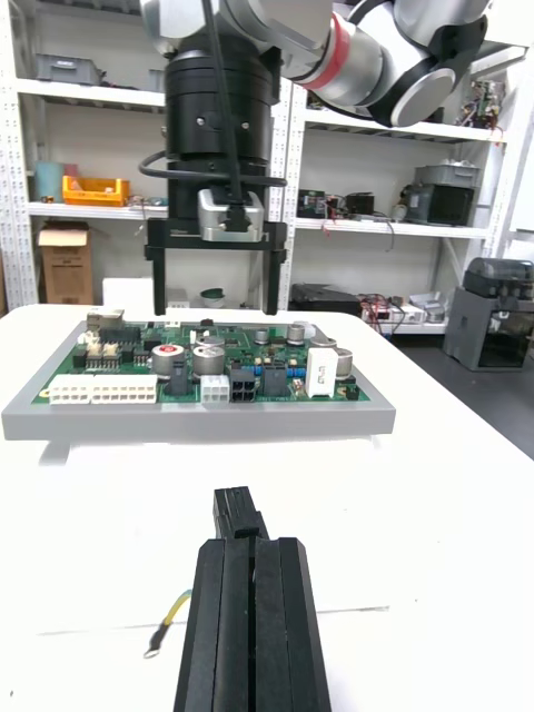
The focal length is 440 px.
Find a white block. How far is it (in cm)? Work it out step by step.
Pixel: (322, 369)
Endpoints: (322, 348), (322, 395)
Apparent size = 395 − 348 = 47 px
Physical size ≈ 2.6 cm
Distance = focal length × physical size ÷ apparent size = 440 × 2.6 ÷ 47 = 24.3 cm
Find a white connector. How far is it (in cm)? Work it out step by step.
Pixel: (210, 389)
Endpoints: (200, 389), (229, 389)
Apparent size = 229 − 200 = 29 px
Physical size ≈ 1.5 cm
Distance = focal length × physical size ÷ apparent size = 440 × 1.5 ÷ 29 = 22.8 cm
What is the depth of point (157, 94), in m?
2.266
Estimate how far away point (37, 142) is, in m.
2.492
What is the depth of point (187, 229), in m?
0.338
